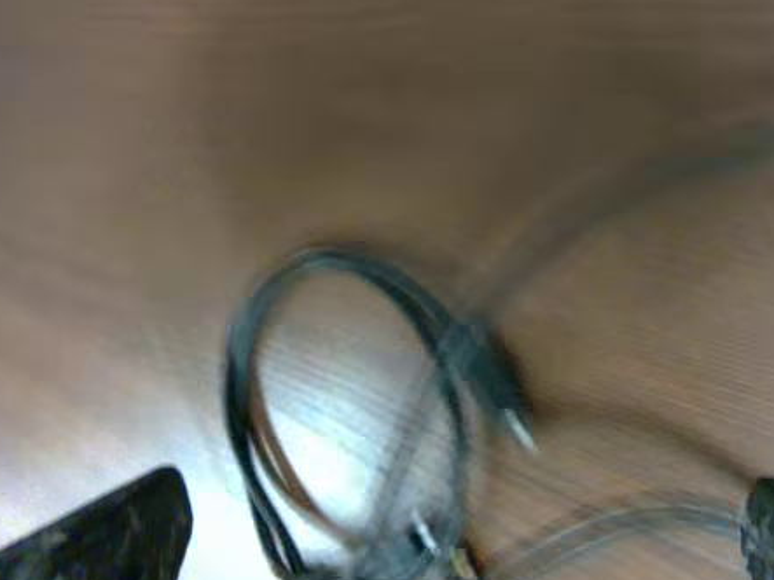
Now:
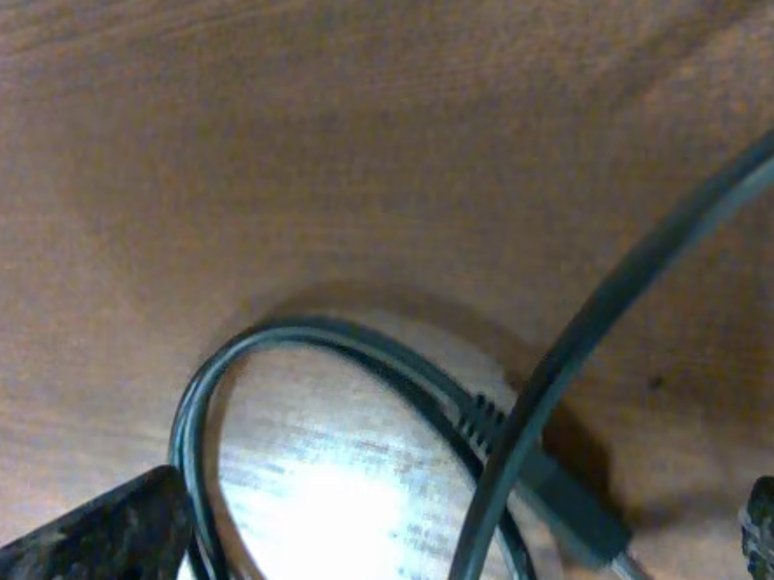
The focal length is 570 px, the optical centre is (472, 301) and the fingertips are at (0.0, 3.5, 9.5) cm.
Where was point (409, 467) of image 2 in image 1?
[399, 368]
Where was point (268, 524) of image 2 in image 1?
[289, 402]
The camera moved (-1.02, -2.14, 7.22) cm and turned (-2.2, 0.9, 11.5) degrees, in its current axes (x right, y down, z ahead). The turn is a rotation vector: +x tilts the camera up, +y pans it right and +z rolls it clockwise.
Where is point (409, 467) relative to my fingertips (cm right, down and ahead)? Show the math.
Match in image 1: (399, 368)
Lens distortion: small
With the camera's turn undone = (399, 368) rotated by (2.2, -0.9, -11.5) degrees = (403, 360)
Parallax in y = 360 - 467 = -107 px
Pixels from centre = 360 - 301 = 59 px
Depth = (focal length * move down - pixels from centre * move ahead) / parallax = (570 * (-2.14) - 59 * 7.22) / (-107) = (-1219.8 - 425.98) / (-107) = -1645.78 / (-107) = 15.4 cm
Right of the camera = (x - centre x) * depth / focal length = (409 - 472) * 15.4 / 570 = -1.7 cm
Down from the camera = (y - centre y) * depth / focal length = (467 - 301) * 15.4 / 570 = 4.5 cm
From the fingertips = (right, down, depth) - fingertips = (-1.7, 4.5, 15.4) - (0.0, 3.5, 9.5) = (-1.7, 1.0, 5.9) cm
Would closing now pinch that exact spot? no
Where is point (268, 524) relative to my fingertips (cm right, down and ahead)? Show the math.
Match in image 1: (289, 402)
Lens distortion: small
With the camera's turn undone = (289, 402) rotated by (2.2, -0.9, -11.5) degrees = (302, 415)
Parallax in y = 415 - 524 = -109 px
Pixels from centre = 415 - 301 = 114 px
Depth = (focal length * move down - pixels from centre * move ahead) / parallax = (570 * (-2.14) - 114 * 7.22) / (-109) = (-1219.8 - 823.08) / (-109) = -2042.88 / (-109) = 18.7 cm
Right of the camera = (x - centre x) * depth / focal length = (268 - 472) * 18.7 / 570 = -6.7 cm
Down from the camera = (y - centre y) * depth / focal length = (524 - 301) * 18.7 / 570 = 7.3 cm
From the fingertips = (right, down, depth) - fingertips = (-6.7, 7.3, 18.7) - (0.0, 3.5, 9.5) = (-6.7, 3.8, 9.2) cm
Would closing now pinch that exact spot? no
